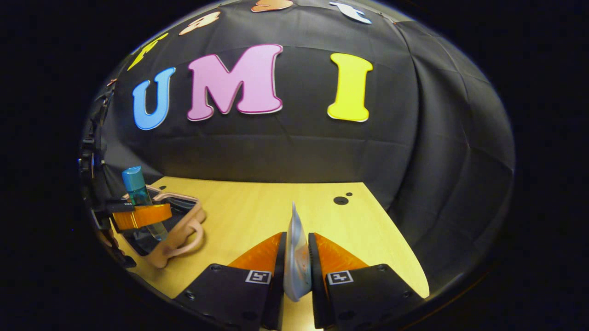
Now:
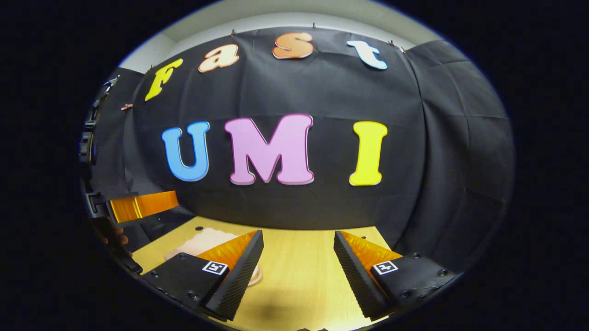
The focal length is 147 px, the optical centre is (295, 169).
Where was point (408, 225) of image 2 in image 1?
[402, 186]
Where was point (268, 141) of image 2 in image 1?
[229, 70]
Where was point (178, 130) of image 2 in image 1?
[147, 82]
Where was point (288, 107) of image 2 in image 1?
[257, 41]
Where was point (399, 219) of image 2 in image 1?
[391, 177]
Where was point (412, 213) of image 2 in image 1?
[407, 171]
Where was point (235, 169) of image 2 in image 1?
[193, 104]
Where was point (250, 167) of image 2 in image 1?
[208, 99]
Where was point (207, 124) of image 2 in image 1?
[173, 69]
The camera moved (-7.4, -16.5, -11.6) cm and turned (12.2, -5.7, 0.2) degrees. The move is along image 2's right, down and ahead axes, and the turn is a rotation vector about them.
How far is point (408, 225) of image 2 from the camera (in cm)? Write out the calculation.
In image 1: (402, 186)
Lens distortion: too large to triangulate
Depth ~ 63.2 cm
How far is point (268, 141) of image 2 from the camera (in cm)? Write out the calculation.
In image 1: (229, 70)
Lens distortion: too large to triangulate
Depth ~ 56.6 cm
